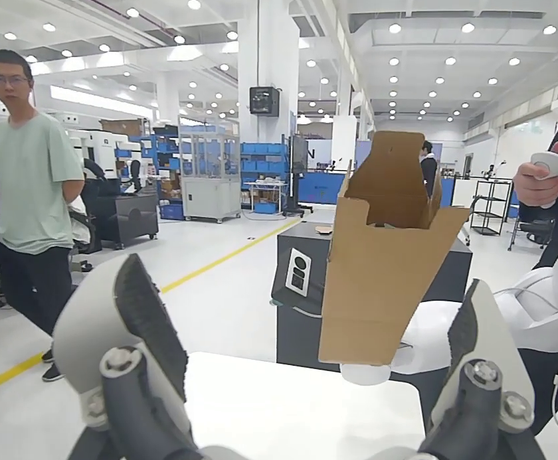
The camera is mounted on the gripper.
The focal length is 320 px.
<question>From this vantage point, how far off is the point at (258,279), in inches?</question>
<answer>Somewhere near 126.3 inches.</answer>
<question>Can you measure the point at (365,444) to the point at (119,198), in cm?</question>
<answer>Best guess: 430.6 centimetres.</answer>
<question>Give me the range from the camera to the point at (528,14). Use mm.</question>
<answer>Depth: 5609 millimetres.</answer>
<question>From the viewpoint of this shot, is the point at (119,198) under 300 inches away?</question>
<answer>yes</answer>
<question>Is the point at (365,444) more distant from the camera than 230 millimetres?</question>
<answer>yes</answer>
